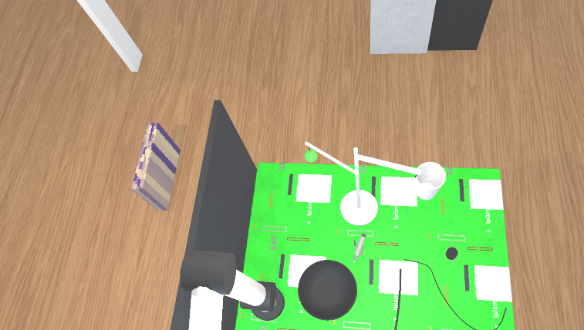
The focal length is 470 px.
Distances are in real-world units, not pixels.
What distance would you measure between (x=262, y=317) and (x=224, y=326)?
0.122m

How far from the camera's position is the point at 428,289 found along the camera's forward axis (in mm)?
1443

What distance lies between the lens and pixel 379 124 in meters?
2.571

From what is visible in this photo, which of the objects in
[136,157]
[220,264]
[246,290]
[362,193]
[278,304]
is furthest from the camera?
[136,157]

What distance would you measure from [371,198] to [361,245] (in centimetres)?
16.6

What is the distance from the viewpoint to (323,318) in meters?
1.415

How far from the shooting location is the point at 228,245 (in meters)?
1.473

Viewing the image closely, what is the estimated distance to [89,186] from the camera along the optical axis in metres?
2.681

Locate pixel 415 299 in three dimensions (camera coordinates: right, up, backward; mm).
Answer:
(381, -415, -1437)

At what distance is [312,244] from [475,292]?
525 millimetres

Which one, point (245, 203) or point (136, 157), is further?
point (136, 157)

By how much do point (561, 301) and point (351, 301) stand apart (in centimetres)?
121.2

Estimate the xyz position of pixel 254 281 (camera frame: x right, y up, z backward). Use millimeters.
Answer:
(-97, -307, -1229)

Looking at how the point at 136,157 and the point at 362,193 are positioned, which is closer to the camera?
the point at 362,193

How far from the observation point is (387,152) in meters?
2.494

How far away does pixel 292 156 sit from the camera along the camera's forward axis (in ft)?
8.423

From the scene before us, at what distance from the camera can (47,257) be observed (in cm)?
253.4
